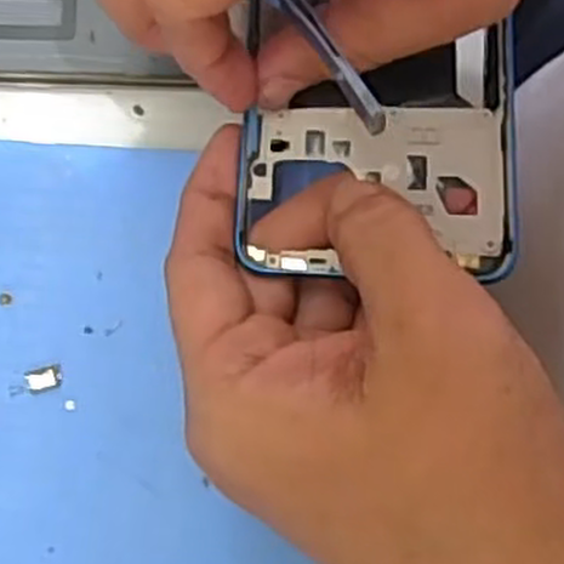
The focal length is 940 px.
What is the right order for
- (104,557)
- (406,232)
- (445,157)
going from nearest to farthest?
(406,232) < (445,157) < (104,557)

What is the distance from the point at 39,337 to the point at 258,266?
0.253ft

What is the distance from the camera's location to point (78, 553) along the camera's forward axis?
29.0cm

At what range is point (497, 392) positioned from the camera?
21.0 cm

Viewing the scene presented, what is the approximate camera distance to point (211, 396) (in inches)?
8.95

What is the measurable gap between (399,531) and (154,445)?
0.101 metres

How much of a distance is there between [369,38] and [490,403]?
9.7cm

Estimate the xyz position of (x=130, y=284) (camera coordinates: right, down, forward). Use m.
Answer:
(-0.048, 0.001, 0.295)

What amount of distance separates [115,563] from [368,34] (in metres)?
0.171

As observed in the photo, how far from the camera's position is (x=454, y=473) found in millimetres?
210

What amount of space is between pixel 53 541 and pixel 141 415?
0.045 m

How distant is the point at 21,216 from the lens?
294 millimetres

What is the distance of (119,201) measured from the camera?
0.296 meters

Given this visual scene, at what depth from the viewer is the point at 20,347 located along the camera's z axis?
0.955 ft

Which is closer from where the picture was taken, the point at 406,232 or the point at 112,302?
the point at 406,232

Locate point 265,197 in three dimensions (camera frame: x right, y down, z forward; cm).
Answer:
(-0.5, -2.5, 27.0)

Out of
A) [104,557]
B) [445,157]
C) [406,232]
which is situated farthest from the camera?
[104,557]

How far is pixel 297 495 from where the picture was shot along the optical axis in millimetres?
221

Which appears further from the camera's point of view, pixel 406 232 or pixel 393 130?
pixel 393 130

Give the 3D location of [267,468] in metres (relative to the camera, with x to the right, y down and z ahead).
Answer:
(-0.004, 0.041, 0.222)

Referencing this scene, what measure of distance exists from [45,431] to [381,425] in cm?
12.4

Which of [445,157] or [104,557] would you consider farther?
[104,557]

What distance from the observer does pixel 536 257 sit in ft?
1.099
